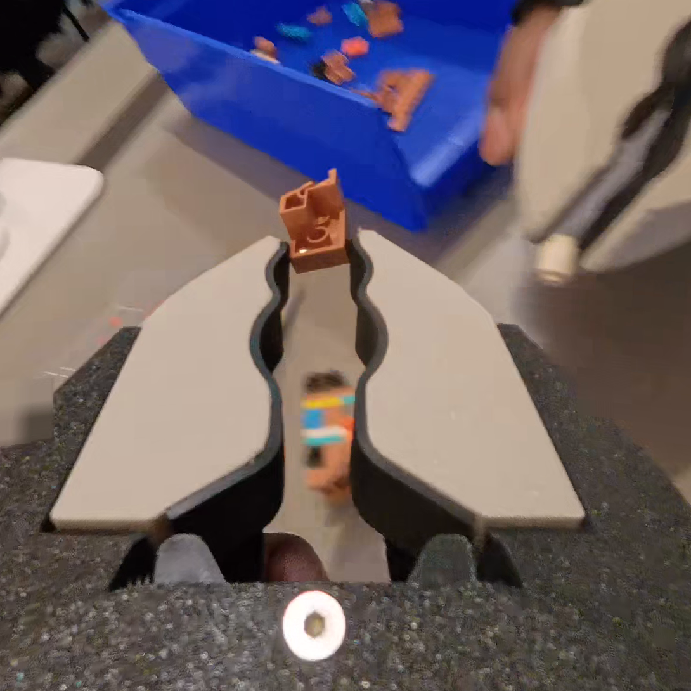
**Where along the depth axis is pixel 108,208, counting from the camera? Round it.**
38 centimetres

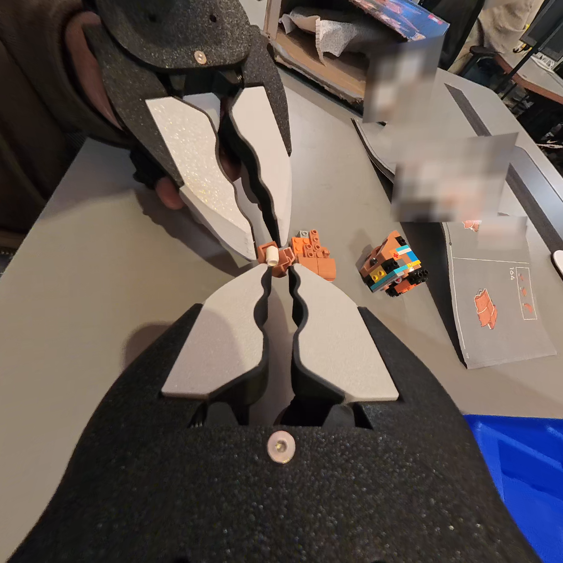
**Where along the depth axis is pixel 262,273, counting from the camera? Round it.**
12 centimetres

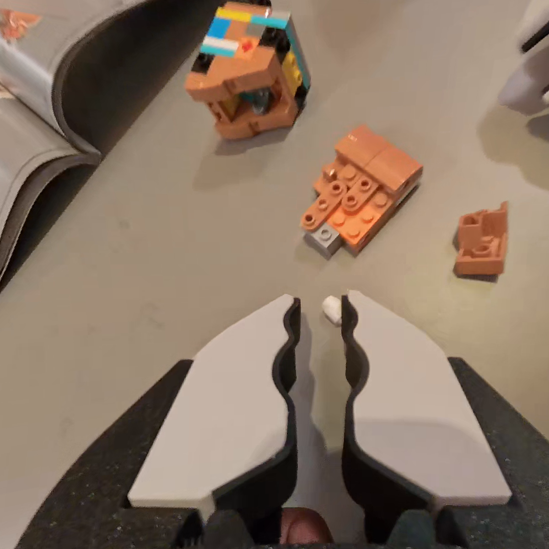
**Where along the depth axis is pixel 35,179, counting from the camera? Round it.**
20 centimetres

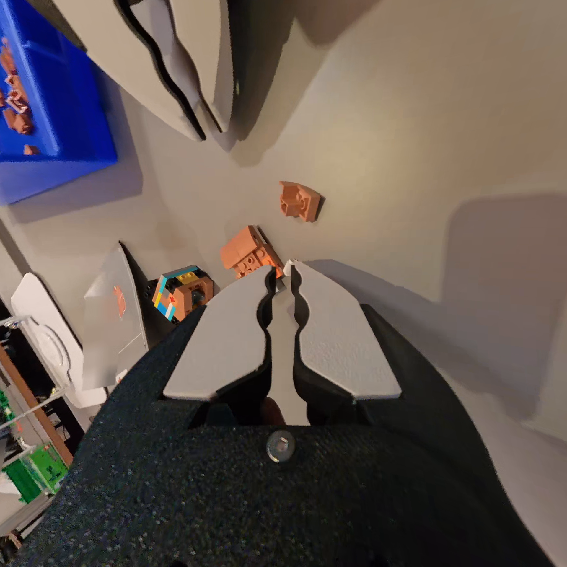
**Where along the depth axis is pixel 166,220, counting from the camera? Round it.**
20 centimetres

